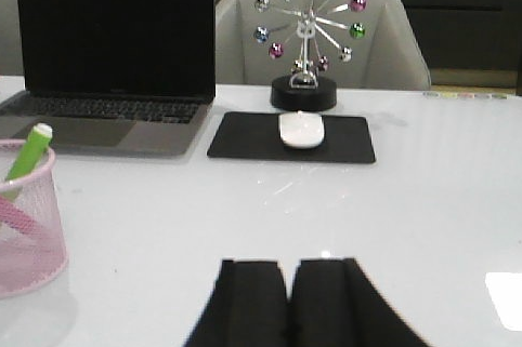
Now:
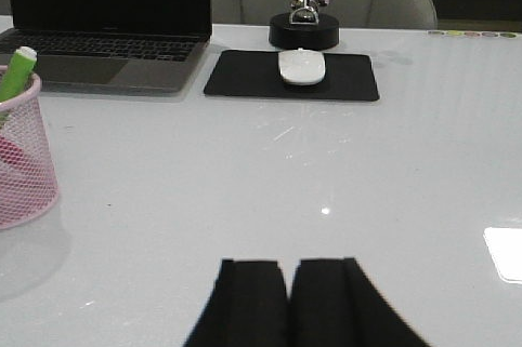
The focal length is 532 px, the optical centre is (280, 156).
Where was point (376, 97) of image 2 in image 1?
[373, 160]
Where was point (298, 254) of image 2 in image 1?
hidden
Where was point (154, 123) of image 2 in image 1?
[159, 186]
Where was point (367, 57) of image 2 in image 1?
[364, 119]
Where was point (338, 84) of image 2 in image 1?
[336, 147]
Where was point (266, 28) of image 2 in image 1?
[268, 89]
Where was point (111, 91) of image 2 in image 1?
[118, 153]
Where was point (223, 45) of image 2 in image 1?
[226, 107]
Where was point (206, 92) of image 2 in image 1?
[209, 154]
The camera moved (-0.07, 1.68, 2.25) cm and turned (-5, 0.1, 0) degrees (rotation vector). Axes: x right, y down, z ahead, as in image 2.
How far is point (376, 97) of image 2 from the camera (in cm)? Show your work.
In image 1: (373, 160)
Lens distortion: small
Corrected for the turn = (373, 160) rotated by (5, -0.1, 0) degrees = (372, 113)
Parallax in y = 113 - 97 = 16 px
Pixels from centre = 113 - 156 = -43 px
Depth = (focal length · move down - pixels from centre · move ahead) / parallax = (532 · 1.68 - (-43) · 2.25) / 16 = (893.76 - (-96.75)) / 16 = 990.51 / 16 = 61.9 cm
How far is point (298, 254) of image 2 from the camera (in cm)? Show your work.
In image 1: hidden, so can't triangulate
Depth by eye ≈ 38.1 cm
